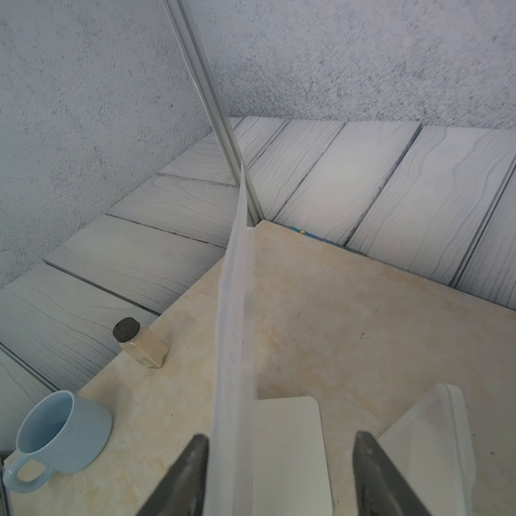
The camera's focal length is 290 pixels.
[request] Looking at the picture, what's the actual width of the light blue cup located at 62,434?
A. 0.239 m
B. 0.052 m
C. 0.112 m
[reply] C. 0.112 m
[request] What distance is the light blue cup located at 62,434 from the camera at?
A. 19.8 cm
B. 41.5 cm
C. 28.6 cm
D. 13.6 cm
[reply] B. 41.5 cm
